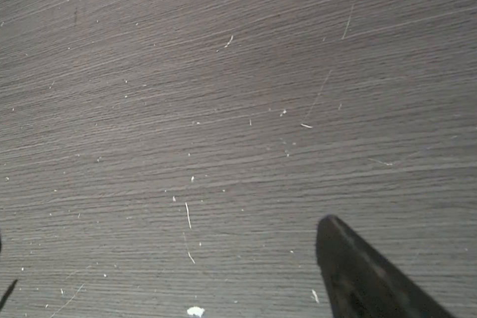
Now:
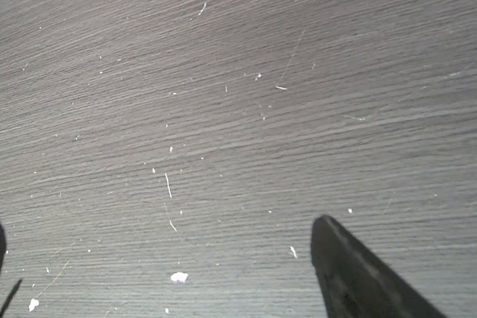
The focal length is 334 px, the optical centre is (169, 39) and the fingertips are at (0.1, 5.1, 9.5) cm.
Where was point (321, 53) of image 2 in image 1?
[348, 94]
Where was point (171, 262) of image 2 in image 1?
[188, 295]
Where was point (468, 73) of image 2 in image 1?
out of view
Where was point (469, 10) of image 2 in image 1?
out of view
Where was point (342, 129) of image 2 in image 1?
[368, 173]
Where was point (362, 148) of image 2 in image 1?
[388, 193]
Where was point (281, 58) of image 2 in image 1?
[307, 96]
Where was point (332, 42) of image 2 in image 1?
[360, 84]
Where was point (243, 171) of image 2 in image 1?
[265, 208]
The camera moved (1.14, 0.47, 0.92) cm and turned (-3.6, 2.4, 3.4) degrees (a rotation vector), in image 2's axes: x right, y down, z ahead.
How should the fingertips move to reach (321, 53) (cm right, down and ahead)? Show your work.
Same point in image 1: (348, 94)
Lens distortion: small
Without the rotation = (348, 94) rotated by (3.6, -2.4, -3.4) degrees = (331, 62)
Parallax in x = 331 − 321 = 10 px
Pixels from centre = 331 − 169 = 162 px
Depth = (focal length × move right − pixels from centre × move ahead) ÷ parallax = (334 × 1.14 − 162 × 0.92) ÷ 10 = (380.76 − 149.04) ÷ 10 = 231.72 ÷ 10 = 23.2 cm
Right of the camera = (x − centre x) × depth ÷ focal length = (321 − 169) × 23.2 ÷ 334 = 10.6 cm
Down from the camera = (y − centre y) × depth ÷ focal length = (53 − 39) × 23.2 ÷ 334 = 1.0 cm
From the fingertips = (right, down, depth) − fingertips = (10.6, 1.0, 23.2) − (0.1, 5.1, 9.5) = (10.5, -4.1, 13.7) cm
Between the fingers? no
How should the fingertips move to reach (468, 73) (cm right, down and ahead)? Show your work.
Same point in image 1: out of view, so can't triangulate
Depth ≈ 19.7 cm
Right of the camera = (x − centre x) × depth ÷ focal length = (468 − 169) × 19.7 ÷ 334 = 17.6 cm
Down from the camera = (y − centre y) × depth ÷ focal length = (73 − 39) × 19.7 ÷ 334 = 2.0 cm
From the fingertips = (right, down, depth) − fingertips = (17.6, 2.0, 19.7) − (0.1, 5.1, 9.5) = (17.5, -3.1, 10.2) cm
Between the fingers? no
